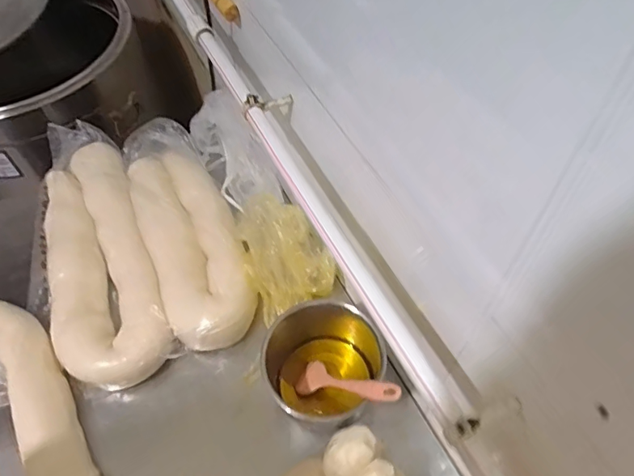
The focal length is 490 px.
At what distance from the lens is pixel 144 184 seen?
73.8cm

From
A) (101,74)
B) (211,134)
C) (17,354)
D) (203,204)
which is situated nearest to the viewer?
(17,354)

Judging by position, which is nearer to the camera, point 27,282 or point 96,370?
point 96,370

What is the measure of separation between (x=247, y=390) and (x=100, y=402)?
18.6 centimetres

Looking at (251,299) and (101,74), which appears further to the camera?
(101,74)

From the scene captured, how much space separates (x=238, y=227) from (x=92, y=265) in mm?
210

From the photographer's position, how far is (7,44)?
958mm

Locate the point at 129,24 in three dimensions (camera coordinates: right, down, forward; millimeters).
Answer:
(-393, -447, 1023)

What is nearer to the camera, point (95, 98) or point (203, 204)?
point (203, 204)

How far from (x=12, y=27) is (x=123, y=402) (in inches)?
31.62

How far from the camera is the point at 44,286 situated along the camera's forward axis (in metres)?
0.677

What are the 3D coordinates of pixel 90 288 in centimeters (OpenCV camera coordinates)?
(-30.4, 6.8, 65.6)

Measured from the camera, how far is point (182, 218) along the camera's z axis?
704 millimetres

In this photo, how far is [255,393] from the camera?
62.2 cm

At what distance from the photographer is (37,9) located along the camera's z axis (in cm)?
105.2

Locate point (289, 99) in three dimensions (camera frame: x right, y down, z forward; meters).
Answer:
(-0.032, -0.162, 0.572)

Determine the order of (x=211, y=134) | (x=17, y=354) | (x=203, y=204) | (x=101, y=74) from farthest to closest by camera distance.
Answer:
(x=101, y=74)
(x=211, y=134)
(x=203, y=204)
(x=17, y=354)

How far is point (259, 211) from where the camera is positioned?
2.125ft

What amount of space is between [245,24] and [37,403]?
54.6cm

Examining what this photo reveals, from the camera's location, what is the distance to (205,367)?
649 millimetres

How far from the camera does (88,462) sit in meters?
0.550

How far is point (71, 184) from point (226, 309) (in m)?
0.345

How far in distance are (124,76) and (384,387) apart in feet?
2.758
